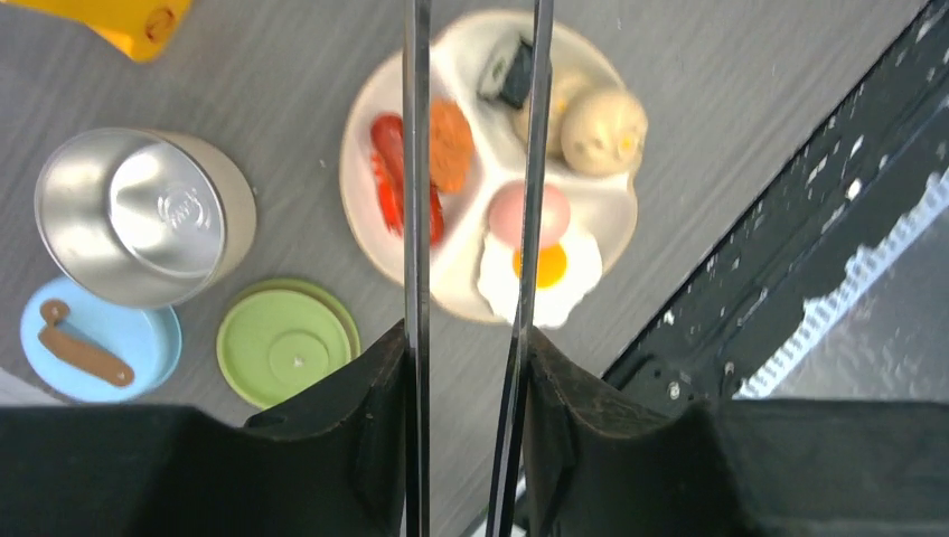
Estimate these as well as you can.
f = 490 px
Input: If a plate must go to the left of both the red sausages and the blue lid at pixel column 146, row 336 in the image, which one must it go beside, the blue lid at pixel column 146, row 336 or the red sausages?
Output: The blue lid
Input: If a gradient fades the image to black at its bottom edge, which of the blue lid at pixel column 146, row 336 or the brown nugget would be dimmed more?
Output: The blue lid
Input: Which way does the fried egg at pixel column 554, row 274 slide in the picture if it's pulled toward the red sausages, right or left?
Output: Left
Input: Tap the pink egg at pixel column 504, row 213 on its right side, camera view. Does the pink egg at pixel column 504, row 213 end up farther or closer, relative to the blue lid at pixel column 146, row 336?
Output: Closer
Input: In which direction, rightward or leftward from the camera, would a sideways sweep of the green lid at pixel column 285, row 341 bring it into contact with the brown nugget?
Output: Rightward
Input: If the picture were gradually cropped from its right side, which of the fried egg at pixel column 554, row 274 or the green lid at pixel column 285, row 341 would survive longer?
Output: The green lid
